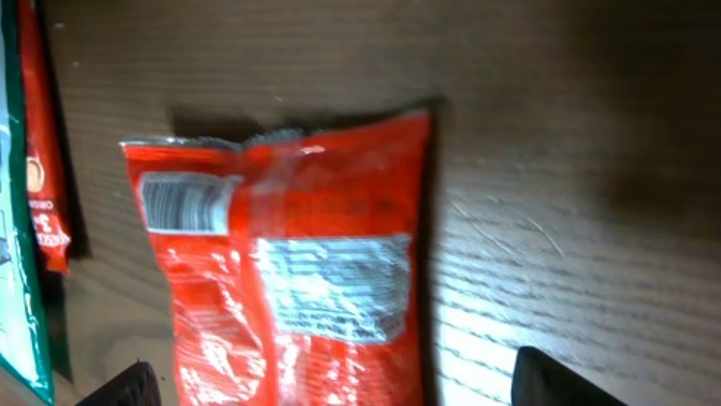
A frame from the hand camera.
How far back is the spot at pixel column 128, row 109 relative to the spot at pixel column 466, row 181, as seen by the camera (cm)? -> 5.2
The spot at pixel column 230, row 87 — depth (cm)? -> 16.7
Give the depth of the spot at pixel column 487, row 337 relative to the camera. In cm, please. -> 14.6
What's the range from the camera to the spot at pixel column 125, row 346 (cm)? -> 22.7
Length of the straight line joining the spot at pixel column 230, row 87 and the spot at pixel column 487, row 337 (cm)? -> 11.9
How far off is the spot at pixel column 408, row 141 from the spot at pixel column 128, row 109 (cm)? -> 12.6
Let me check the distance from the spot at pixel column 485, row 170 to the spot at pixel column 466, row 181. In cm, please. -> 0.6
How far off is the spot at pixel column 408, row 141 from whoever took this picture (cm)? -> 13.1
